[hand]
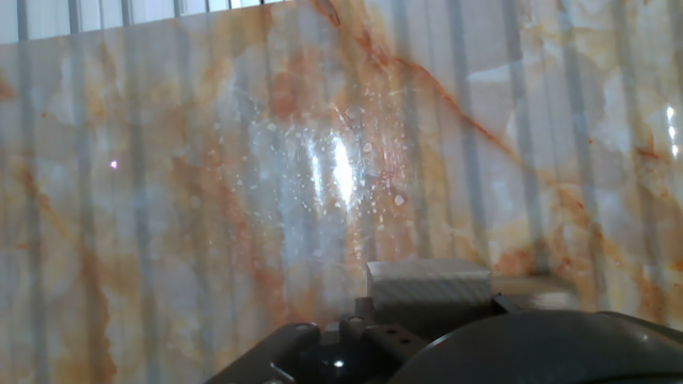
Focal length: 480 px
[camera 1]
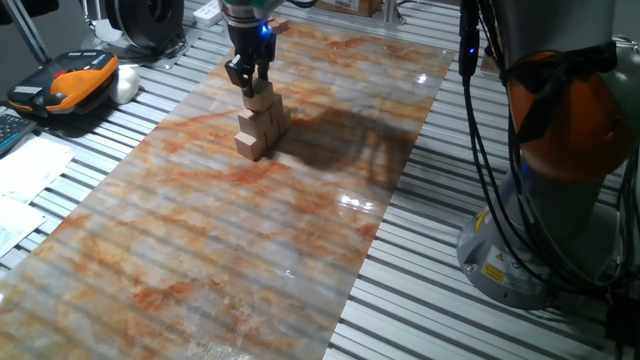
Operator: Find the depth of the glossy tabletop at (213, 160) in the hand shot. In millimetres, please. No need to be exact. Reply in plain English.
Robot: The z-distance from the camera to the glossy tabletop at (213, 160) in the hand shot is 399 millimeters.
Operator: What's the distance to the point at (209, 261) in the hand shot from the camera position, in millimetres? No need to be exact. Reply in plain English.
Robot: Seen from the camera, the point at (209, 261) in the hand shot lies at a depth of 394 millimeters.
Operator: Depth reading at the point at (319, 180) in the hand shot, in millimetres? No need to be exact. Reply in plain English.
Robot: Measured from the camera, the point at (319, 180) in the hand shot is 397 millimeters away.
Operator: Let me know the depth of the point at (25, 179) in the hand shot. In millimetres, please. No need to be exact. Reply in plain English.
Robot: The point at (25, 179) in the hand shot sits 401 millimeters from the camera.
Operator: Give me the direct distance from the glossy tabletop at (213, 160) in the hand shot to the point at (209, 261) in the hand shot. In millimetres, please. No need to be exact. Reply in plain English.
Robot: The estimated distance from the point at (209, 261) in the hand shot to the glossy tabletop at (213, 160) in the hand shot is 83 millimeters.
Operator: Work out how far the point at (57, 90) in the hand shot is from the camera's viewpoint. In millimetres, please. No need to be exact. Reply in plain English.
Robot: The distance from the camera to the point at (57, 90) in the hand shot is 406 millimeters.
